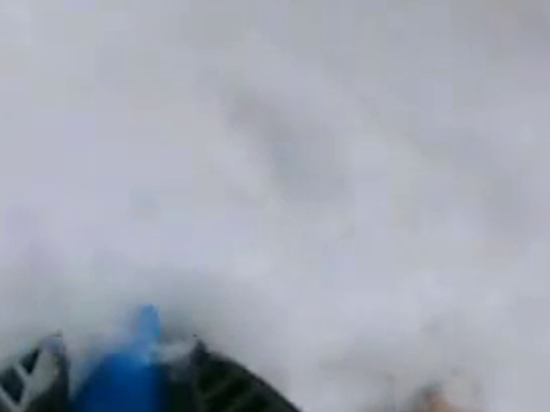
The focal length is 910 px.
The z-distance from the camera to the point at (364, 163) is 109 millimeters.
The point at (390, 128) lies at roughly 107 millimeters from the camera.
The depth of the point at (189, 61) is 100 millimeters.
